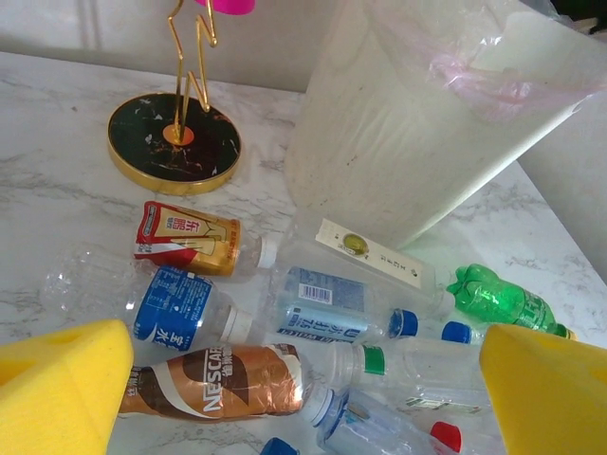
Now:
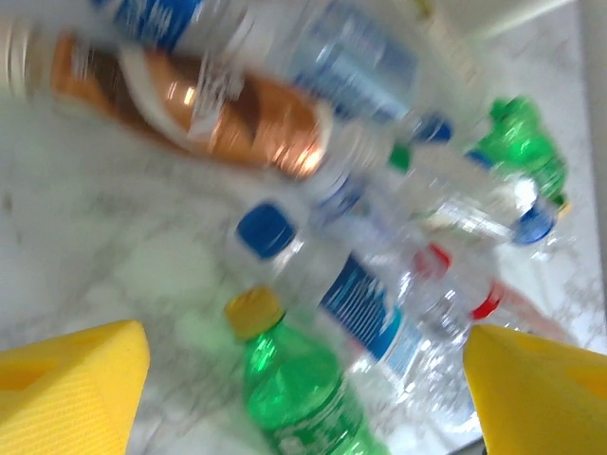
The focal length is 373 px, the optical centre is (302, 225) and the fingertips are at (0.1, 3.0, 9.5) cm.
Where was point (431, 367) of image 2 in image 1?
out of view
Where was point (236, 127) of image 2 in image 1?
[233, 397]
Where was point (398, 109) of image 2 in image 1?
[361, 326]
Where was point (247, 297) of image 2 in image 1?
out of view
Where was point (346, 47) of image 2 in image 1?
[303, 305]
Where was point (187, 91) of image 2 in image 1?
[197, 383]
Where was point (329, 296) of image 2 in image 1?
out of view
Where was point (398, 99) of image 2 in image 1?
[358, 319]
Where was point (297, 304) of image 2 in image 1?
out of view
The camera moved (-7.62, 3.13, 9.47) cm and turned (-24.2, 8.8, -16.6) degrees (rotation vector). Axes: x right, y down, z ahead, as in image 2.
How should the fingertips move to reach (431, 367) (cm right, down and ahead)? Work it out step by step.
In image 1: out of view, so can't triangulate
Estimated depth ≈ 31.9 cm
Right of the camera = (x − centre x) × depth ÷ focal length = (431 − 302) × 31.9 ÷ 373 = 11.0 cm
Down from the camera = (y − centre y) × depth ÷ focal length = (367 − 225) × 31.9 ÷ 373 = 12.1 cm
From the fingertips = (right, down, depth) − fingertips = (11.0, 12.1, 31.9) − (0.1, 3.0, 9.5) = (10.9, 9.1, 22.4) cm
If I closed now, would that point be between the fingertips? no
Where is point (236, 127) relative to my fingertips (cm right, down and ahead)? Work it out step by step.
In image 1: (233, 397)
Lens distortion: small
With the camera's turn undone = (233, 397) rotated by (24.2, -8.8, 16.6) degrees = (157, 201)
Disparity in x = 157 − 236 = -79 px
Pixels from centre = 157 − 302 = -145 px
Depth = (focal length × move right − pixels from centre × move ahead) ÷ disparity = (373 × (-7.62) − (-145) × 9.47) ÷ (-79) = (-2842.26 − (-1373.15)) ÷ (-79) = -1469.11 ÷ (-79) = 18.6 cm
Right of the camera = (x − centre x) × depth ÷ focal length = (236 − 302) × 18.6 ÷ 373 = -3.3 cm
Down from the camera = (y − centre y) × depth ÷ focal length = (127 − 225) × 18.6 ÷ 373 = -4.9 cm
From the fingertips = (right, down, depth) − fingertips = (-3.3, -4.9, 18.6) − (0.1, 3.0, 9.5) = (-3.4, -7.9, 9.1) cm
If I closed now, would that point be between the fingertips? no
